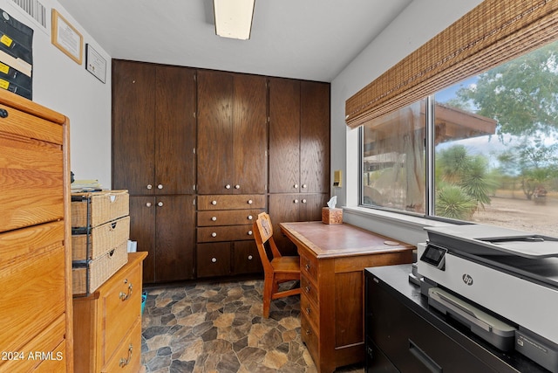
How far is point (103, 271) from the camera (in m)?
1.018
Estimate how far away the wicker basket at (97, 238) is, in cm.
103.4
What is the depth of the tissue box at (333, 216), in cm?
250.4
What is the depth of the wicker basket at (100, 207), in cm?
102.1
